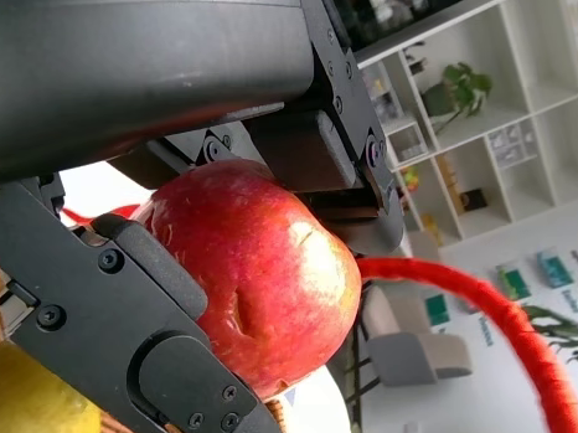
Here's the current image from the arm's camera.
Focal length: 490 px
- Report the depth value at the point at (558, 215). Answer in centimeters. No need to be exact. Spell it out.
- three hundred fifty-one centimetres
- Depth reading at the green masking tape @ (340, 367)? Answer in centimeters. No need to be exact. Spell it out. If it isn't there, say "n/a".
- n/a
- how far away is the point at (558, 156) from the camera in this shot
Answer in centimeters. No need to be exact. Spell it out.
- three hundred sixty centimetres
